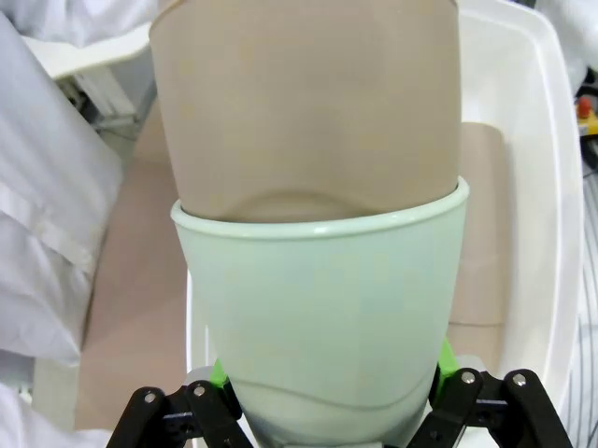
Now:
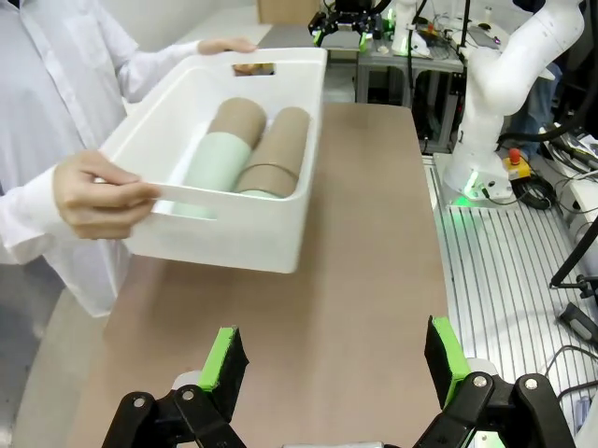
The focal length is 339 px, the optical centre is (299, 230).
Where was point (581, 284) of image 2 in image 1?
out of view
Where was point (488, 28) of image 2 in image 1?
out of view
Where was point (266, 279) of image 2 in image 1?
hidden
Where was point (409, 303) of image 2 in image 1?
hidden
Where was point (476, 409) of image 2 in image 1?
on the gripper
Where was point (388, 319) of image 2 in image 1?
hidden
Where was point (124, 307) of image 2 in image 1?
[89, 382]
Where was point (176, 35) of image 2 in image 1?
out of view
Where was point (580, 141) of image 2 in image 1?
out of view
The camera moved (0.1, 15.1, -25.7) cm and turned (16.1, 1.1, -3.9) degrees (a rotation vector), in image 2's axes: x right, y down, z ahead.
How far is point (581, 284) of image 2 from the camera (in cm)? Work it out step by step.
Same point in image 1: out of view, so can't triangulate
Estimated depth ≈ 56.4 cm
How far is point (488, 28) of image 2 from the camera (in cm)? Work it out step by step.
Same point in image 1: out of view, so can't triangulate
Estimated depth ≈ 197.7 cm
